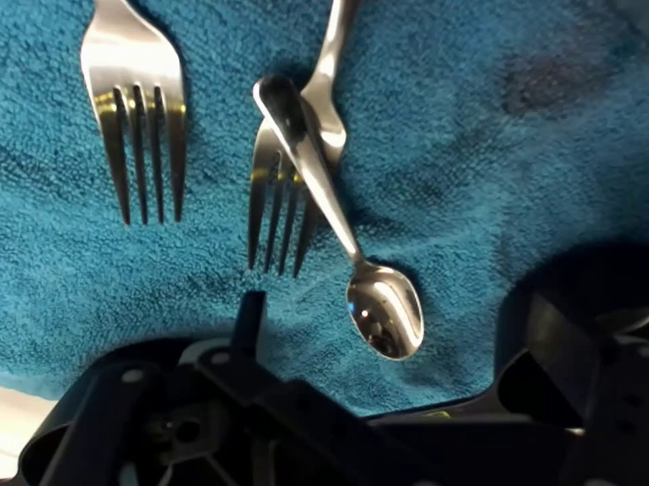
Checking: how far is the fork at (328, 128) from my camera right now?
16.1 cm
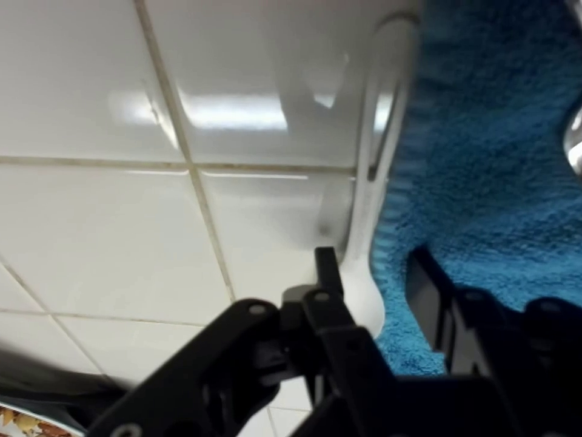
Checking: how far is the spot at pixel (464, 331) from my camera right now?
10.9 cm
